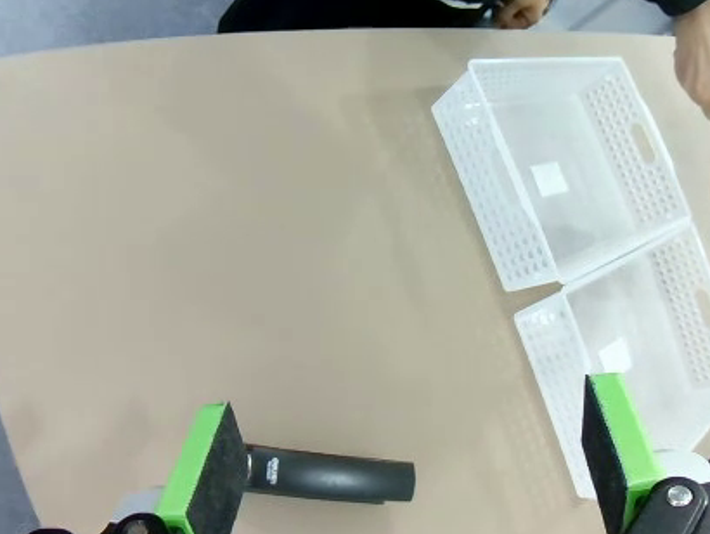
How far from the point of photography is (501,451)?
52.6 centimetres

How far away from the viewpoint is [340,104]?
1.754ft

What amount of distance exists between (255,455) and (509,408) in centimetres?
26.0

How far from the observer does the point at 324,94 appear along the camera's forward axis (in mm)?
530

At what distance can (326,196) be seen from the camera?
19.76 inches

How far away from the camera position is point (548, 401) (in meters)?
0.562

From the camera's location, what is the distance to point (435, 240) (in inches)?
21.64

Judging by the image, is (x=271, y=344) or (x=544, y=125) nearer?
(x=271, y=344)

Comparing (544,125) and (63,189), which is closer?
(63,189)

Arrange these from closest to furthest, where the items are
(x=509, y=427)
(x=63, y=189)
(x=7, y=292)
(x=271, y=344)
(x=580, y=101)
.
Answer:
(x=7, y=292), (x=63, y=189), (x=271, y=344), (x=509, y=427), (x=580, y=101)

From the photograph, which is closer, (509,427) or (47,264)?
(47,264)

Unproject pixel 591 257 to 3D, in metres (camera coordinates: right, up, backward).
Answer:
(0.241, 0.008, -0.612)

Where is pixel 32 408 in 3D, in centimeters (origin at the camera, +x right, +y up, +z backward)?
(-19.8, -9.0, -34.7)

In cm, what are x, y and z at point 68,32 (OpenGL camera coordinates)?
(-68.9, 55.4, -132.4)

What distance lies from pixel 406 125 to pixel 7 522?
102.9 cm

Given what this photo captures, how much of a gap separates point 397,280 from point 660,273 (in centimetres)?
39.1

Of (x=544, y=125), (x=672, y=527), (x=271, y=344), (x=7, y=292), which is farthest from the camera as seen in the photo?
(x=544, y=125)

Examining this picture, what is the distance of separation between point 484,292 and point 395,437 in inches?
6.46

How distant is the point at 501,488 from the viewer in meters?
0.515

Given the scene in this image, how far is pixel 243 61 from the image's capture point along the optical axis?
495mm

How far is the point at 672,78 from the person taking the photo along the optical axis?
3.042 ft

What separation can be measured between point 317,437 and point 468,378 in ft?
0.501

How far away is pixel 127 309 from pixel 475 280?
0.308m
